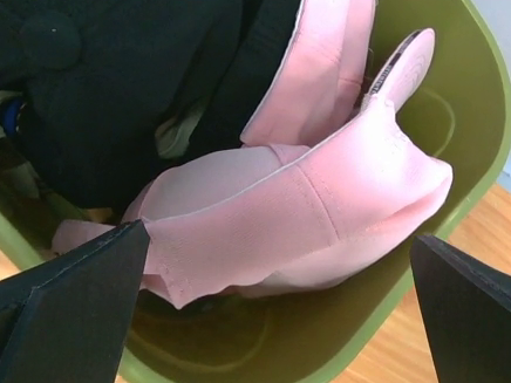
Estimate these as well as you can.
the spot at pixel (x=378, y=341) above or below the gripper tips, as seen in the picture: below
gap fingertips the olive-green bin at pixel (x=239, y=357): 11.1 cm
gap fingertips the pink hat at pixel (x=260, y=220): 0.9 cm
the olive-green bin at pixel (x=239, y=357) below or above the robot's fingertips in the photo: below
